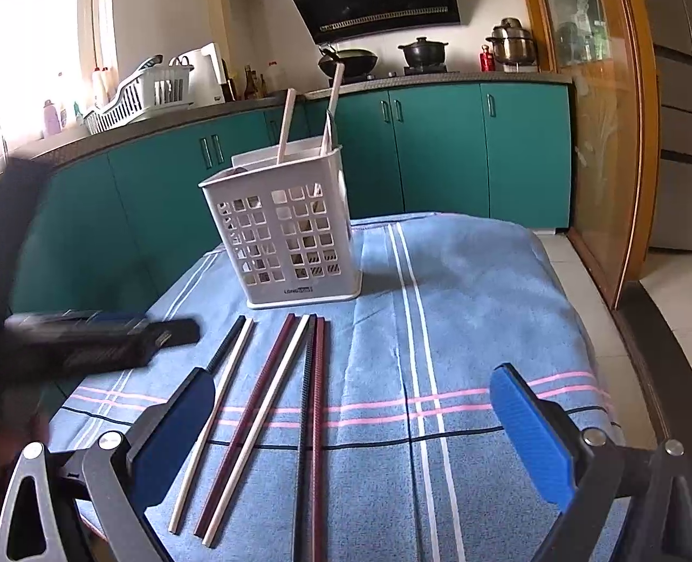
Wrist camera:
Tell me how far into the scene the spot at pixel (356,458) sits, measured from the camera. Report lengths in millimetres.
196
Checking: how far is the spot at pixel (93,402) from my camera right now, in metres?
0.27
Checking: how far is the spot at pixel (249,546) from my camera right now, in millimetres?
145
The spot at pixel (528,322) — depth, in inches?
11
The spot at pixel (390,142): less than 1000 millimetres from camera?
Nope.
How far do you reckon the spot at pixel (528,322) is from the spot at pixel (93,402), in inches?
18
